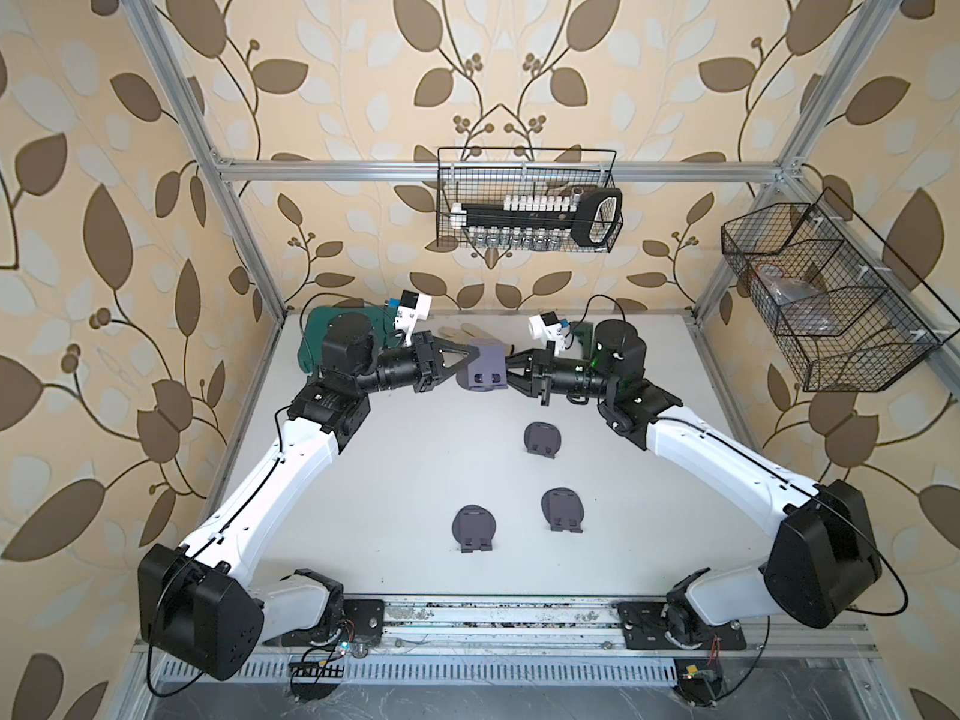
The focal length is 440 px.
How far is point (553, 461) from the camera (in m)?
0.94
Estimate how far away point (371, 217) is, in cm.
103.3
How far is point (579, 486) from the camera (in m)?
0.91
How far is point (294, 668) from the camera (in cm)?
74.0
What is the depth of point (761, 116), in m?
0.86
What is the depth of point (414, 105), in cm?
85.0
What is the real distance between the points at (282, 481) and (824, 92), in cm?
110.0
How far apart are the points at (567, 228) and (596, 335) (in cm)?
34.5
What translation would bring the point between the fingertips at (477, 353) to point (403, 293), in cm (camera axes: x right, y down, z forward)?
-11.1, -8.9, -0.8
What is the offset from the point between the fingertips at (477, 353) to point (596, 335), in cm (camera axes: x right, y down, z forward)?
16.1, -2.3, -6.1
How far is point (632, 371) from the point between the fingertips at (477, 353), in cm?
22.1
